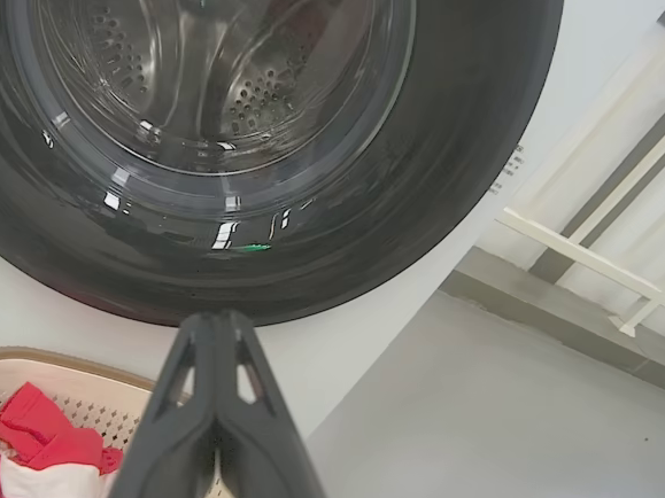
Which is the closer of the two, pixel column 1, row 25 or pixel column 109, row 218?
It's pixel column 1, row 25.
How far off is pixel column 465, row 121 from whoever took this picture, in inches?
It's about 16.3 inches away.
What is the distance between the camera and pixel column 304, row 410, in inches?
Around 23.6 inches.
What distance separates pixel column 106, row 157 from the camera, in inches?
It's 17.0 inches away.
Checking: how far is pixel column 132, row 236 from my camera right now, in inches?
The depth is 16.9 inches.
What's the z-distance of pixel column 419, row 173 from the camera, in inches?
17.0 inches or so.
